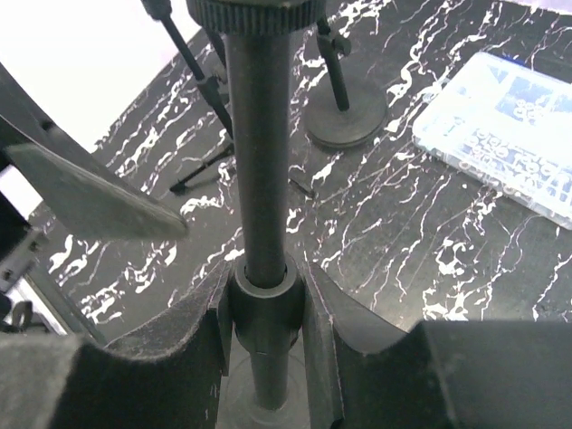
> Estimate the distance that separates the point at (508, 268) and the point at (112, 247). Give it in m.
approximately 0.504 meters
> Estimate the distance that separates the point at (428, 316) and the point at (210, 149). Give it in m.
approximately 0.375 meters
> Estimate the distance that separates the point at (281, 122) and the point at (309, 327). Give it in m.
approximately 0.056 meters
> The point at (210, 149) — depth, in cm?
approximately 58.7 centimeters
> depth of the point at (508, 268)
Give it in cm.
approximately 41.2 centimeters
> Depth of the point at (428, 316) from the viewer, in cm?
approximately 41.2 centimeters
